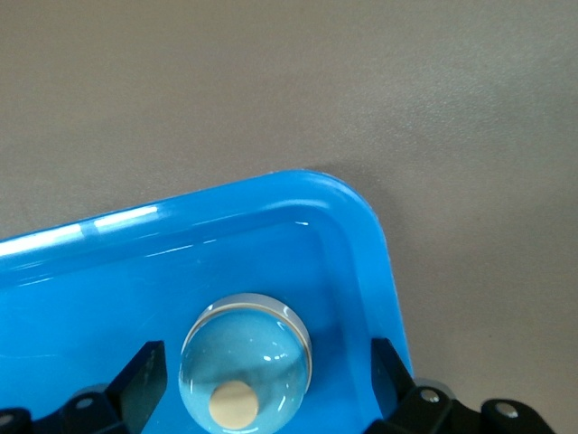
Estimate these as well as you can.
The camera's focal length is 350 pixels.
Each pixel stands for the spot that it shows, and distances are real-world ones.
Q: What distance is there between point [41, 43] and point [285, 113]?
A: 0.122 m
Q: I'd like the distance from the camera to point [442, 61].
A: 0.160 m
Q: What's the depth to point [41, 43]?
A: 0.166 m
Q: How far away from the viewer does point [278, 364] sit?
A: 0.146 m
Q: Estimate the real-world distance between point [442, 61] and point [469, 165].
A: 0.050 m
